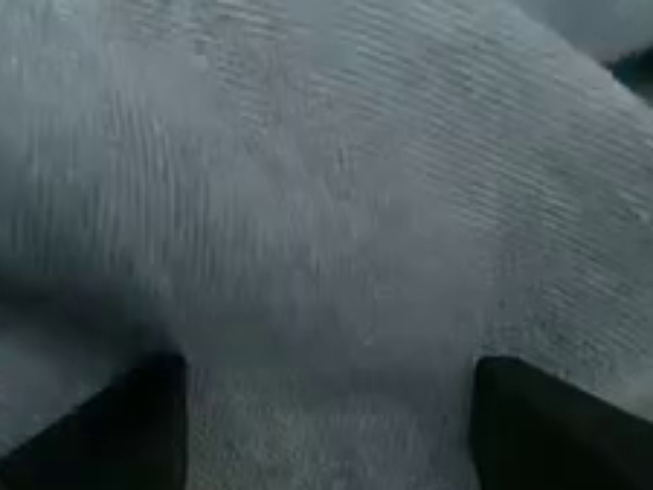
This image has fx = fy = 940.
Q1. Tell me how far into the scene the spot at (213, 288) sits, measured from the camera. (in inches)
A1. 3.7 inches

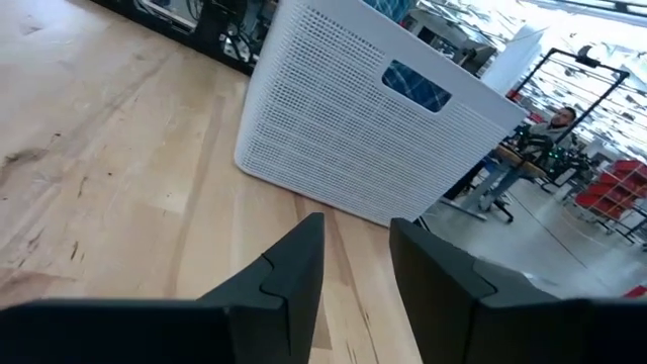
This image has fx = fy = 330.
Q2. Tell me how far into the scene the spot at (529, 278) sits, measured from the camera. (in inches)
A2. 111.0 inches

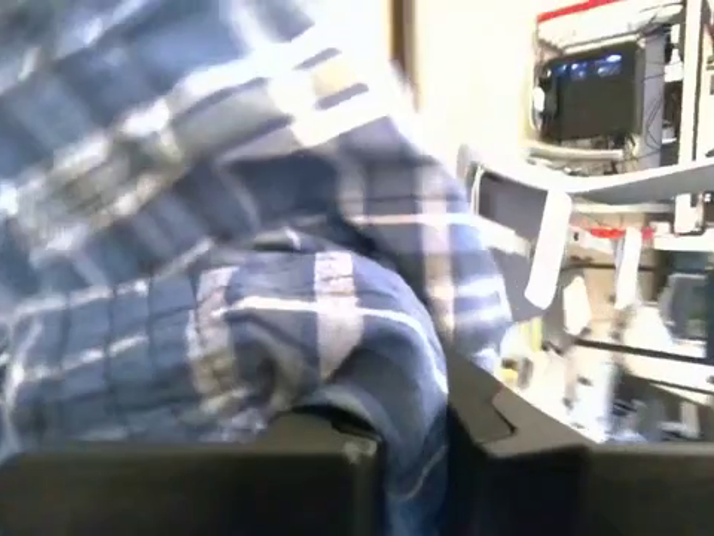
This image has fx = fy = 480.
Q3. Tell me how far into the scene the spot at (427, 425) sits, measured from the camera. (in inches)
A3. 2.9 inches

